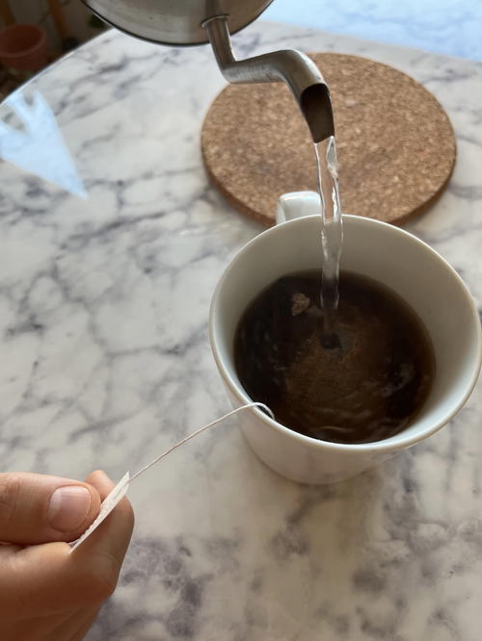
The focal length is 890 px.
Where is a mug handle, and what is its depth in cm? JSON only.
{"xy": [297, 206], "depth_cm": 45.3}
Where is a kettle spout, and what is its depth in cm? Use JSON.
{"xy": [277, 72], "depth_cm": 39.0}
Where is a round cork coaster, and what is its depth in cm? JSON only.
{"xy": [365, 141], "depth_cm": 57.9}
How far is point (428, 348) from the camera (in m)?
0.435
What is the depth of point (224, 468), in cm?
45.4
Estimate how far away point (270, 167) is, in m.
0.570
